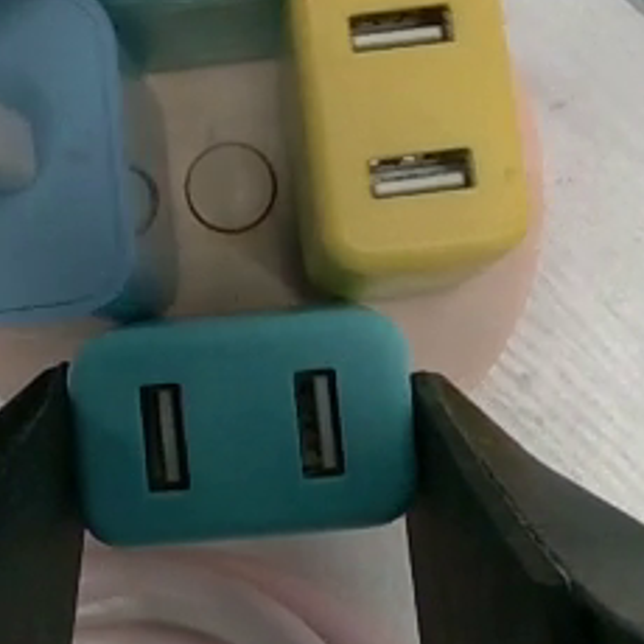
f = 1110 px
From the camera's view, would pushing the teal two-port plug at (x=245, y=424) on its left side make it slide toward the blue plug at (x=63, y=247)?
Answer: no
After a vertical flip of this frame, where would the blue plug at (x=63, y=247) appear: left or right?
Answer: left
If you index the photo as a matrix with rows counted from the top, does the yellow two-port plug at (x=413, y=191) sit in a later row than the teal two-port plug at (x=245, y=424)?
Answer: no
